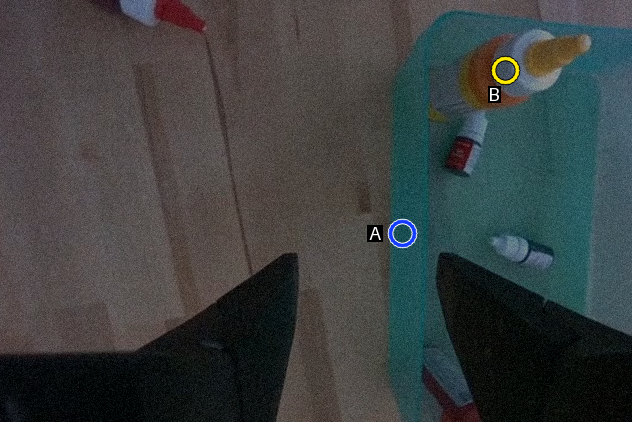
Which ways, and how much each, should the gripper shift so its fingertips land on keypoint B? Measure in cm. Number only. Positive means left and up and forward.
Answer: [-6.4, 5.5, 8.6]
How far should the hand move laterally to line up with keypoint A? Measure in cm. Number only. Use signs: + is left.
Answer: -3.2
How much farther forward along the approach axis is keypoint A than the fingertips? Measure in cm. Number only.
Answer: 14.3
